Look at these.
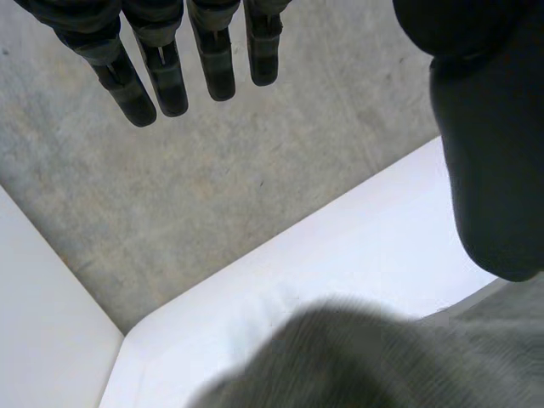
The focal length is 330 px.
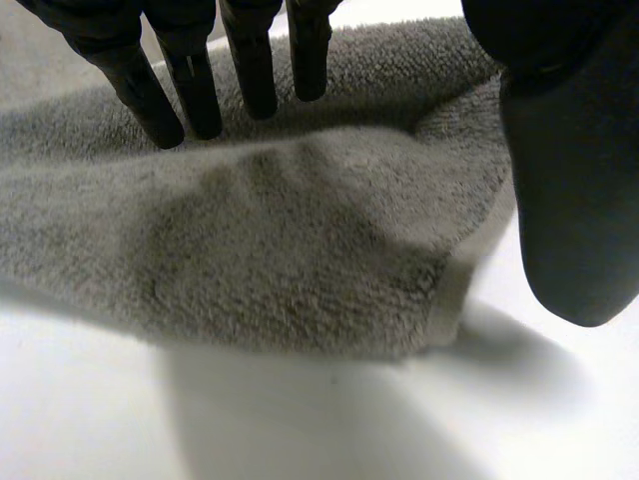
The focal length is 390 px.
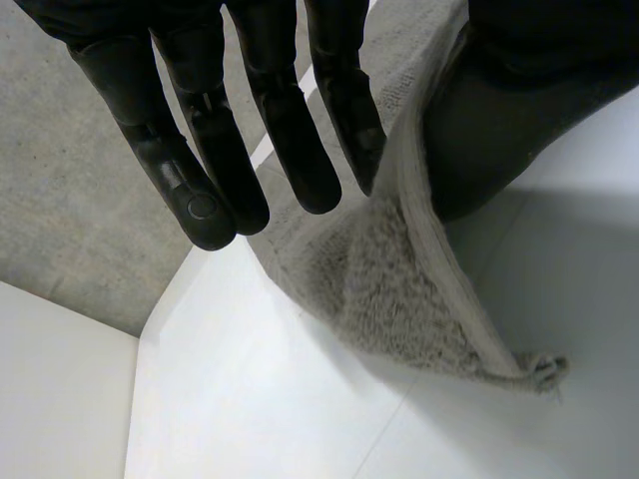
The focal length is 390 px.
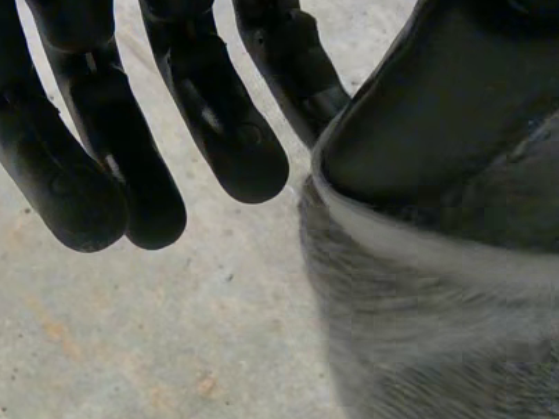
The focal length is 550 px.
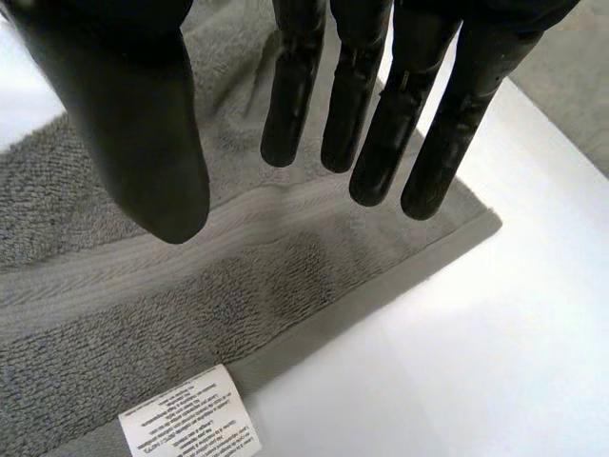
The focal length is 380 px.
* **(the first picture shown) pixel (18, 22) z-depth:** 483 millimetres.
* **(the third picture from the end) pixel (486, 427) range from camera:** 107 millimetres.
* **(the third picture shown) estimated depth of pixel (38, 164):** 530 millimetres.
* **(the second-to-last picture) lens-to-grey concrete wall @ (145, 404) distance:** 648 millimetres.
